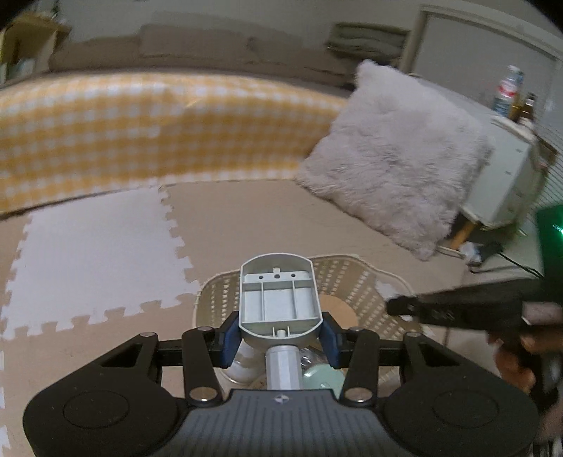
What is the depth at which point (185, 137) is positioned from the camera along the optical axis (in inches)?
16.74

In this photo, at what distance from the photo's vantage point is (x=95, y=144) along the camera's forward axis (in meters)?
0.341

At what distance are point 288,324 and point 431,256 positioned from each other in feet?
1.765

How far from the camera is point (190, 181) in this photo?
0.515 meters

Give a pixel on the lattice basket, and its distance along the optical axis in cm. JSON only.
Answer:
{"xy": [352, 281], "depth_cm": 29.5}

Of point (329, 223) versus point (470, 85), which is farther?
point (470, 85)

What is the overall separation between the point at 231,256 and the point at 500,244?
63.6cm

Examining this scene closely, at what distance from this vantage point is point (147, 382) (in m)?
0.060

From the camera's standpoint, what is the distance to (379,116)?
0.466 meters

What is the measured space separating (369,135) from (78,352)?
60.5 cm

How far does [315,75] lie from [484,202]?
1.576 m

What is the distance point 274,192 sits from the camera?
0.566 meters

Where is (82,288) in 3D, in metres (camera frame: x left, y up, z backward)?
(0.256, -0.042, -0.267)

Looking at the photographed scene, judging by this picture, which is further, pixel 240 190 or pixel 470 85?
pixel 470 85

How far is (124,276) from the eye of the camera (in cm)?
30.2

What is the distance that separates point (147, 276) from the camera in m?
0.313

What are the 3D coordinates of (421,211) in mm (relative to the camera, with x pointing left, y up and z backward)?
(-283, 89, -467)

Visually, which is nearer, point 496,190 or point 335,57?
point 496,190
